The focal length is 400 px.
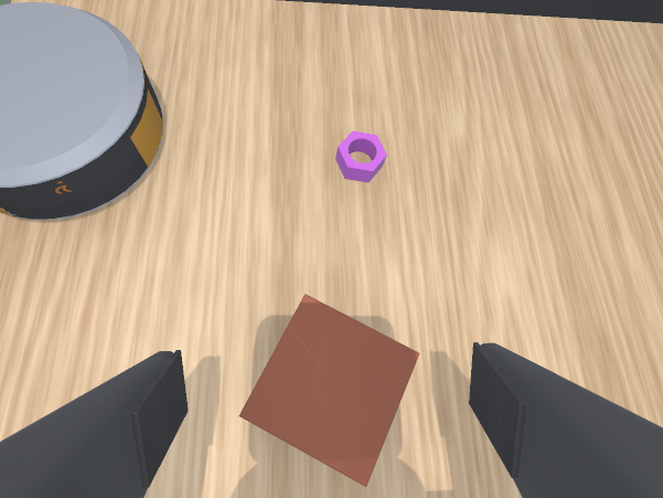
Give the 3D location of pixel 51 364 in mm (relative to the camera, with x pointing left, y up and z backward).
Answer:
(102, -42, -144)

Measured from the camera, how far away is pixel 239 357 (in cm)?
15.1

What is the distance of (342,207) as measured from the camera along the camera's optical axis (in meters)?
0.178

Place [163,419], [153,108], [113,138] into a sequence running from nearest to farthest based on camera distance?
[163,419], [113,138], [153,108]

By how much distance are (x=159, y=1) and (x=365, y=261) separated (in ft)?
0.579

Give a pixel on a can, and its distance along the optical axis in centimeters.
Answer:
[57, 112], 14.1 centimeters

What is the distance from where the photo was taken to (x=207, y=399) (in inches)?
5.71

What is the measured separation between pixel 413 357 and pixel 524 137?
0.463ft

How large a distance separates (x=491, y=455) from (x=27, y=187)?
19.0 cm

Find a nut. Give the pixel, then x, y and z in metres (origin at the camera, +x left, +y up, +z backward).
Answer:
[361,146], at (-0.014, 0.047, -0.185)

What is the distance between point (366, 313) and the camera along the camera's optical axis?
0.533 feet

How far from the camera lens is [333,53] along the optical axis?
209 millimetres

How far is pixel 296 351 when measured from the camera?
11.6cm

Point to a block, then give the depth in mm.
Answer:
(332,389), 114 mm

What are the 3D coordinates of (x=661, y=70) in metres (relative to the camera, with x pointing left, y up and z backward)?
(-0.187, 0.101, -0.229)

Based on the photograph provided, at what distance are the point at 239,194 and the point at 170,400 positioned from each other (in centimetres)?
10.1

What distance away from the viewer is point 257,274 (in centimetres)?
16.3

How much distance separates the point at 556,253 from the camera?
0.593 ft

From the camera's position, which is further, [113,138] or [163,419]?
[113,138]

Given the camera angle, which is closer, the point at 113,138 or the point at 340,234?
the point at 113,138
